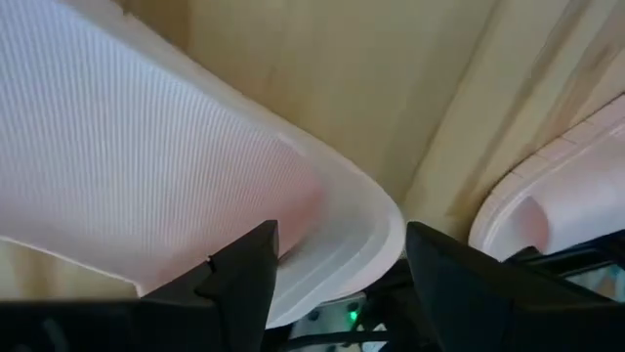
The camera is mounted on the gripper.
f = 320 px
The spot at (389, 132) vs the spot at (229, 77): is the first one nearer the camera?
no
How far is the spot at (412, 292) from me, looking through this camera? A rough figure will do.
About 9 in from the camera.
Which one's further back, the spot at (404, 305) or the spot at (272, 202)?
My answer is the spot at (404, 305).
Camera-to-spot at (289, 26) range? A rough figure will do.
It's roughly 5 in from the lens.
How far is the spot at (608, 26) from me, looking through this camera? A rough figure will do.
Around 8 in.
